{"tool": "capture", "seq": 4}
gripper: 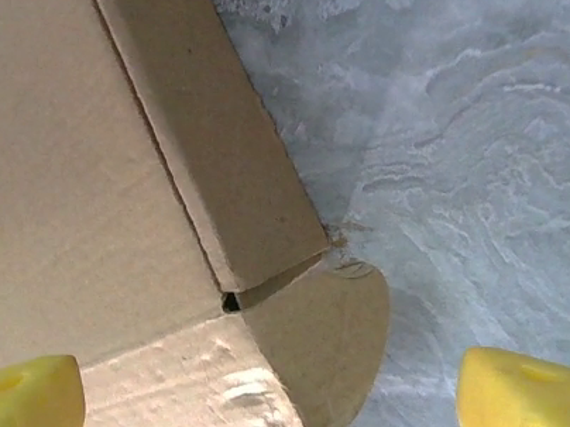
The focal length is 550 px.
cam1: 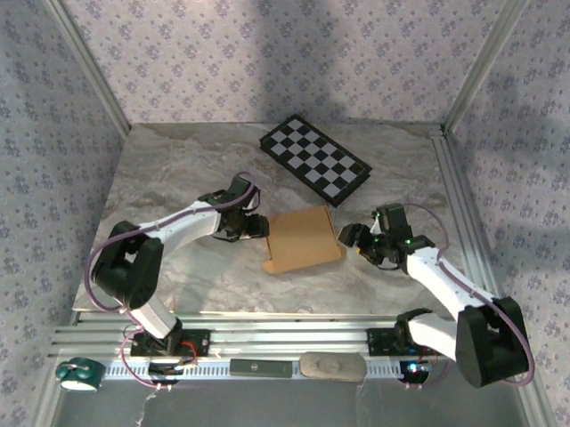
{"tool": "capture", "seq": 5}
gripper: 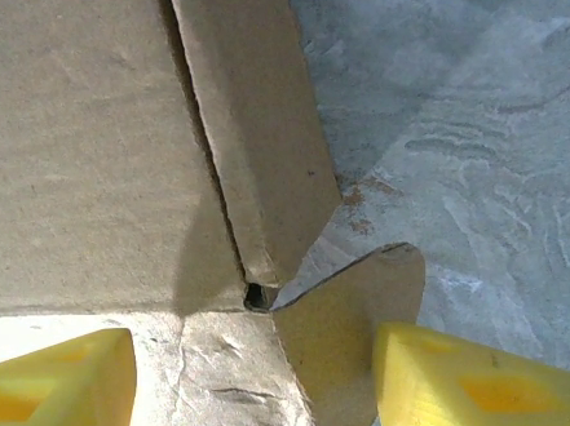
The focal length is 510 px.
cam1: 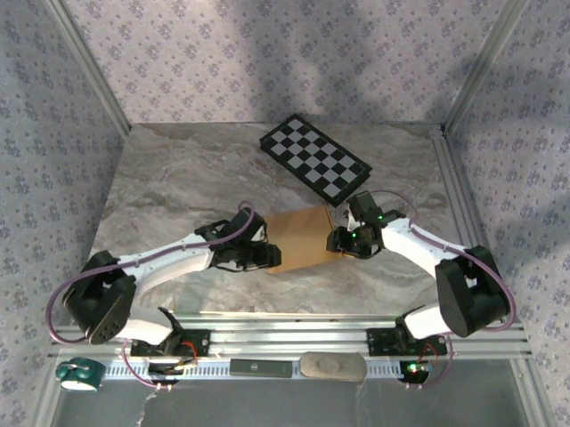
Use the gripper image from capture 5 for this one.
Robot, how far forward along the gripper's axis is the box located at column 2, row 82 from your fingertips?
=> about 20 millimetres
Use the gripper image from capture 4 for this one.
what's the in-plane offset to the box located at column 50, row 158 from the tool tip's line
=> 65 millimetres left and 5 millimetres up
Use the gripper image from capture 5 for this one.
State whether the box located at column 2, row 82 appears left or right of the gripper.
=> left
